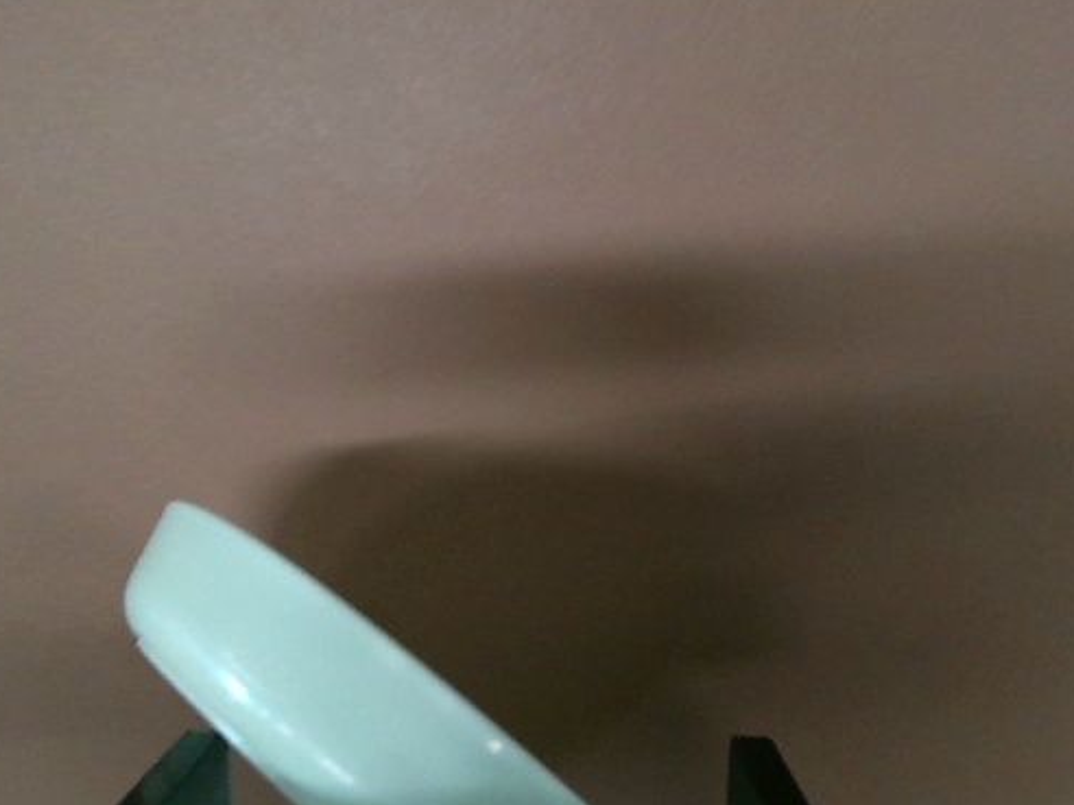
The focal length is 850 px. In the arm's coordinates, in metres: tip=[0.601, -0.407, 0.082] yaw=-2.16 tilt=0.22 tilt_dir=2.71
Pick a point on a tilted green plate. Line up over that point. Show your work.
Tilted green plate: at (374, 753)
Spot straight below the gripper: (488, 575)
Error right in the image ≈ -0.013 m
Error up in the image ≈ 0.034 m, after correcting for the viewing angle (in raw pixels, the point is below the landing spot)
Image right, in the arm's axes = (cos(yaw), sin(yaw)) = (cos(-2.16), sin(-2.16)) = (-0.556, -0.831)
Image up, in the arm's axes = (-sin(yaw), cos(yaw)) = (0.831, -0.556)
Move = error right × image right + error up × image up = -0.013 × (-0.556, -0.831) + 0.034 × (0.831, -0.556) = (0.035, -0.008) m
Target = tip + move = (0.601, -0.407) + (0.035, -0.008) = (0.636, -0.415) m
Length of the move = √(0.035² + (-0.008)²) = 0.036 m
Lined up already (within 0.02 m)? 0.036 ≥ 0.02, so no
